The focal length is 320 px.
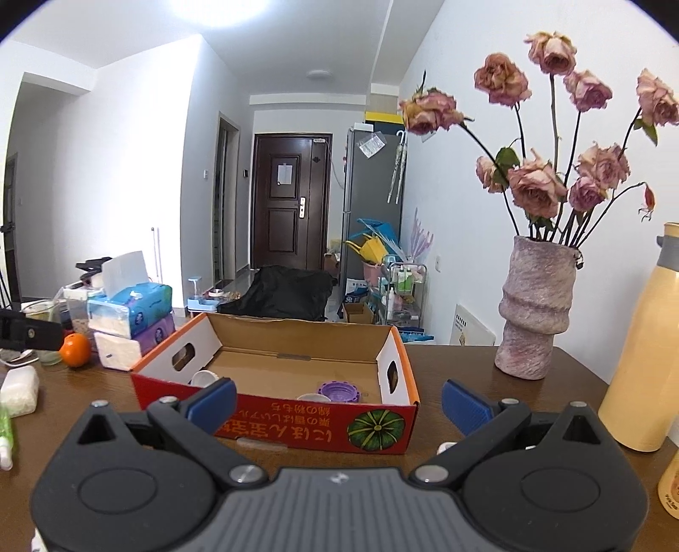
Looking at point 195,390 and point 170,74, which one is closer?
point 195,390

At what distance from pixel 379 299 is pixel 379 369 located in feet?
6.065

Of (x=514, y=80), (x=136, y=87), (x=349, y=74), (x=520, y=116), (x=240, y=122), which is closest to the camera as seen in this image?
(x=514, y=80)

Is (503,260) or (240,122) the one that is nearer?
(503,260)

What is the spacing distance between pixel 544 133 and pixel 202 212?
3.034 metres

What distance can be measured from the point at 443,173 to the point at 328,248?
304.9 cm

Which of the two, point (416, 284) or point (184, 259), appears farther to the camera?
point (184, 259)

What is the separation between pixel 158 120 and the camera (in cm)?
210.2

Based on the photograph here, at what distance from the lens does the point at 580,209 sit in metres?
0.342

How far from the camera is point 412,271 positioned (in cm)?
194.0

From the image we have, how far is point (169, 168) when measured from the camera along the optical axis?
225.3cm

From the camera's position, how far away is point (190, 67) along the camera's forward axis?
197.0 cm

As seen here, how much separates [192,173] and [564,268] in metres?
2.972

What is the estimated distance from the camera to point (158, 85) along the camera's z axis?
1986 millimetres

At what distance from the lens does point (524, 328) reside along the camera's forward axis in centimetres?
45.7

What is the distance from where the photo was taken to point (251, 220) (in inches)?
178.44

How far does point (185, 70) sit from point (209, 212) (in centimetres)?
156.4

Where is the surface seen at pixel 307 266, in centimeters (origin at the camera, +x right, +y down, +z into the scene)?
(-51.8, -60.4, 477.2)

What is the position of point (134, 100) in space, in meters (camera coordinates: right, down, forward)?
(-1.942, -1.932, 2.006)

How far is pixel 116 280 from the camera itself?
0.405 metres

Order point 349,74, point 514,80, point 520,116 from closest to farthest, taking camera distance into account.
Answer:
point 514,80 → point 520,116 → point 349,74

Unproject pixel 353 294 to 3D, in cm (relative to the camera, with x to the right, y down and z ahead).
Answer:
(10.5, -10.9, 283.5)

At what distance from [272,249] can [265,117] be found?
206.2 cm
